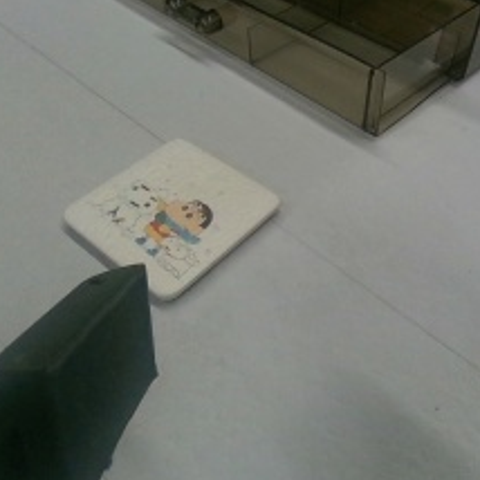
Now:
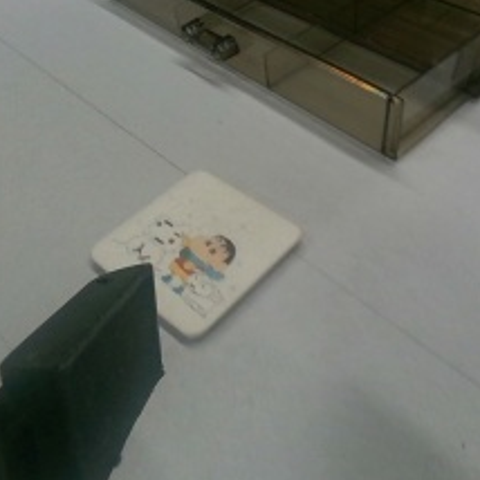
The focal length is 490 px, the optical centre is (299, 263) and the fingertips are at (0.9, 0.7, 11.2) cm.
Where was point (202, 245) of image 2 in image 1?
[178, 210]
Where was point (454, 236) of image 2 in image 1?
[433, 211]
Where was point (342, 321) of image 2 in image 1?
[319, 288]
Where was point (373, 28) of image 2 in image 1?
[358, 11]
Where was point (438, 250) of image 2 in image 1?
[417, 223]
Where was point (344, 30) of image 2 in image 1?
[328, 12]
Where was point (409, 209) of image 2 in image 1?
[389, 184]
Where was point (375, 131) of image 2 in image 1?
[357, 106]
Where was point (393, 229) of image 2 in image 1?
[373, 202]
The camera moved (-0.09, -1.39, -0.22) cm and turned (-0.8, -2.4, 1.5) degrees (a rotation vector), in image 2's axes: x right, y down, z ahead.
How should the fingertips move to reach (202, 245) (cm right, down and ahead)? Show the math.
Match in image 1: (178, 210)
Lens distortion: small
With the camera's turn undone = (178, 210) rotated by (0.8, 2.4, -1.5) degrees = (198, 206)
Disparity in y = 206 - 245 = -39 px
Pixels from centre = 206 - 263 = -57 px
Depth = (focal length * move down - pixels from centre * move ahead) / disparity = (490 * (-1.39) - (-57) * (-0.22)) / (-39) = (-681.1 - 12.54) / (-39) = -693.64 / (-39) = 17.8 cm
Right of the camera = (x - centre x) * depth / focal length = (202 - 299) * 17.8 / 490 = -3.5 cm
Down from the camera = (y - centre y) * depth / focal length = (245 - 263) * 17.8 / 490 = -0.7 cm
Offset = (right, down, depth) - fingertips = (-3.5, -0.7, 17.8) - (0.9, 0.7, 11.2) = (-4.4, -1.4, 6.6) cm
Between the fingers? no
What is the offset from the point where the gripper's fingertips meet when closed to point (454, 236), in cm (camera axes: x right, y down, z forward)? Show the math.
Match in image 1: (433, 211)
Lens distortion: small
With the camera's turn undone = (433, 211) rotated by (0.8, 2.4, -1.5) degrees = (454, 200)
Disparity in y = 200 - 236 = -36 px
Pixels from centre = 200 - 263 = -63 px
Depth = (focal length * move down - pixels from centre * move ahead) / disparity = (490 * (-1.39) - (-63) * (-0.22)) / (-36) = (-681.1 - 13.86) / (-36) = -694.96 / (-36) = 19.3 cm
Right of the camera = (x - centre x) * depth / focal length = (454 - 299) * 19.3 / 490 = 6.1 cm
Down from the camera = (y - centre y) * depth / focal length = (236 - 263) * 19.3 / 490 = -1.1 cm
Offset = (right, down, depth) - fingertips = (6.1, -1.1, 19.3) - (0.9, 0.7, 11.2) = (5.2, -1.8, 8.1) cm
Between the fingers? no
